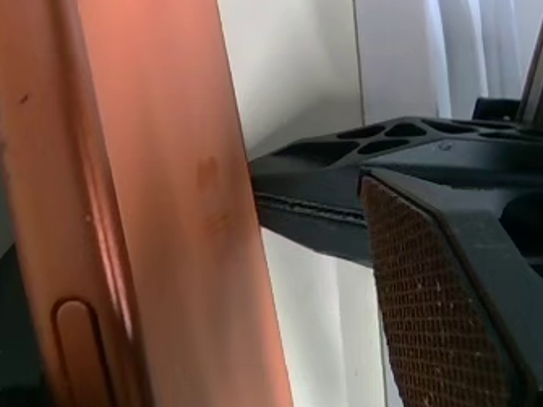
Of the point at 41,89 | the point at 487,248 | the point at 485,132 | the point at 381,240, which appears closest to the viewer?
the point at 41,89

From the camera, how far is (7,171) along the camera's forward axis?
53 mm

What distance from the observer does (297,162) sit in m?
0.137

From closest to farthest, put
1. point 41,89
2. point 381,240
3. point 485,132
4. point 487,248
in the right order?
point 41,89
point 487,248
point 381,240
point 485,132

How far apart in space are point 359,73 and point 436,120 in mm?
48

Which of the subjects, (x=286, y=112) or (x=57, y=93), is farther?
(x=286, y=112)

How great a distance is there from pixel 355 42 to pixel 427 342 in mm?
130

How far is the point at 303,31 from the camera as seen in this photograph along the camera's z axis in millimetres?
169

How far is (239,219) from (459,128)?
5.9 cm

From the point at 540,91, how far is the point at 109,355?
14.4cm

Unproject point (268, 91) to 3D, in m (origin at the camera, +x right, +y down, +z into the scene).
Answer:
(-0.001, -0.027, 0.151)

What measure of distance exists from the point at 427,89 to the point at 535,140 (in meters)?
0.044

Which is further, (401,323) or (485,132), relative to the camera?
(485,132)

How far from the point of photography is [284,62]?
159mm

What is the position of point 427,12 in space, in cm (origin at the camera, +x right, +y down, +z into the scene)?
(4.5, -5.6, 18.8)

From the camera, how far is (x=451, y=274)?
75mm

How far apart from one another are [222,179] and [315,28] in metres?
0.076

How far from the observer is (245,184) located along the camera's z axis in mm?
130

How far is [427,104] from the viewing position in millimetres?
190

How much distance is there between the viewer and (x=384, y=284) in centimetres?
10.4

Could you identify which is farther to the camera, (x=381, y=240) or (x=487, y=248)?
(x=381, y=240)

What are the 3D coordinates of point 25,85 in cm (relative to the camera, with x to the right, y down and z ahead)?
(-2.1, -1.0, 5.2)

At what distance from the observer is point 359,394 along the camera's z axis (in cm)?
18.2
